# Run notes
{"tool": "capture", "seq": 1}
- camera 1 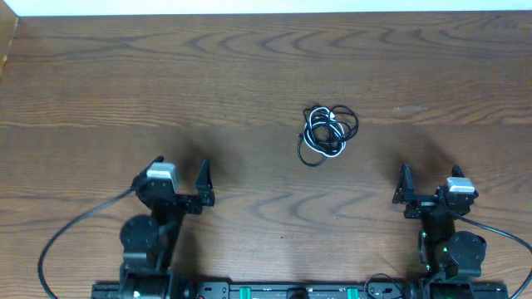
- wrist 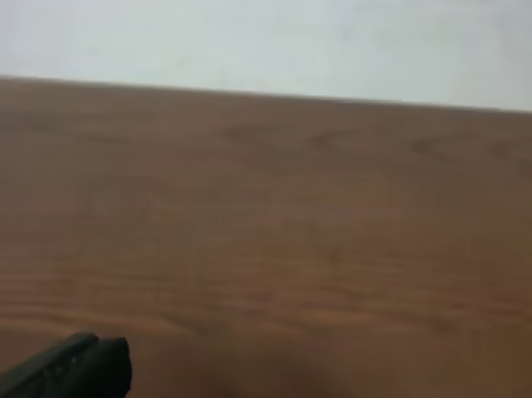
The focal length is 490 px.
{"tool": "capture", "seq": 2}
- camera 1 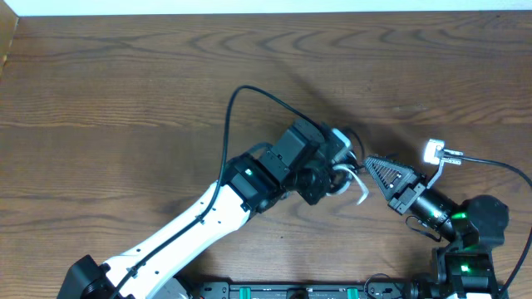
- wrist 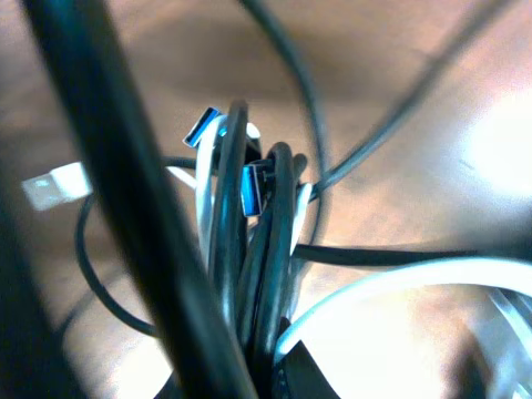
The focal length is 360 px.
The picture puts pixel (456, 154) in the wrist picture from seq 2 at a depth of 36 centimeters.
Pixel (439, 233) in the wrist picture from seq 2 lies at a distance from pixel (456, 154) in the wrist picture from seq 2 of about 9 centimeters.
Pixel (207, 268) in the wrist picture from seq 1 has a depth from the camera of 39 centimeters.
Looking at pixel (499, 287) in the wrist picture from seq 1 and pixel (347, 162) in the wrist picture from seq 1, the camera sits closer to pixel (499, 287) in the wrist picture from seq 1.
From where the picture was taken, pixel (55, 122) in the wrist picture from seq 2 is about 26 centimeters away.
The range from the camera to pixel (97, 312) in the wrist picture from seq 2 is 24 centimeters.
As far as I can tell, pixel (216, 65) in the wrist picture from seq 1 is 59 centimeters from the camera.
